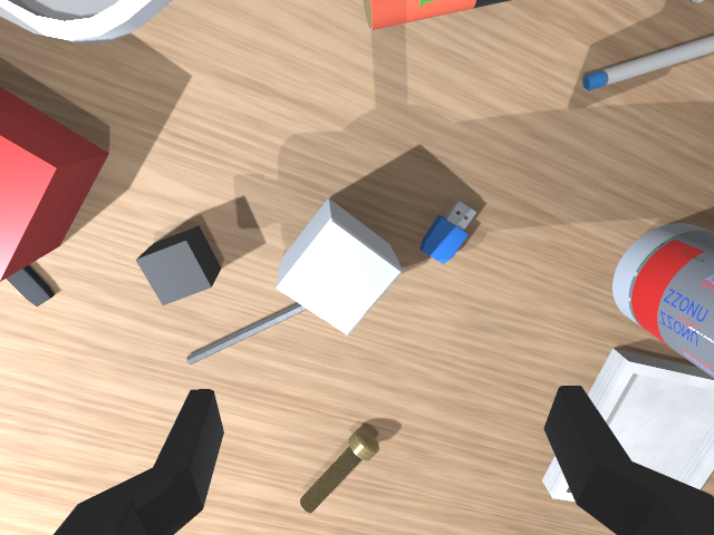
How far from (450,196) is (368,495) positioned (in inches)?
8.37

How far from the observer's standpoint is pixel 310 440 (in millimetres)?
291

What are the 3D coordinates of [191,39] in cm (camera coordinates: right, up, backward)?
(-7.5, 10.3, -20.4)

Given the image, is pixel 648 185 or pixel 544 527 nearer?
pixel 648 185

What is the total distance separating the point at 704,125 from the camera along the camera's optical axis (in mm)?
240

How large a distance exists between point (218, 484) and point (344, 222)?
205mm

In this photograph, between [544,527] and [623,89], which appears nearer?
[623,89]

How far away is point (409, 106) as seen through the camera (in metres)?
0.223

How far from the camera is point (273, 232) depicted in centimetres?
23.9

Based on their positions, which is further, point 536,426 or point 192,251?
point 536,426

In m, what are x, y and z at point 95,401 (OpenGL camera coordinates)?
(-0.155, -0.079, -0.266)

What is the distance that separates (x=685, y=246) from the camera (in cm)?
23.3

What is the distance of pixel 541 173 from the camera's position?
0.241 metres

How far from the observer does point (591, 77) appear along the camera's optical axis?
8.62 inches

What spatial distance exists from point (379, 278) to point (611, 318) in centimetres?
16.5

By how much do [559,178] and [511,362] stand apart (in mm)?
116

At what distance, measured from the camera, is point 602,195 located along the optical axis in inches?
9.79
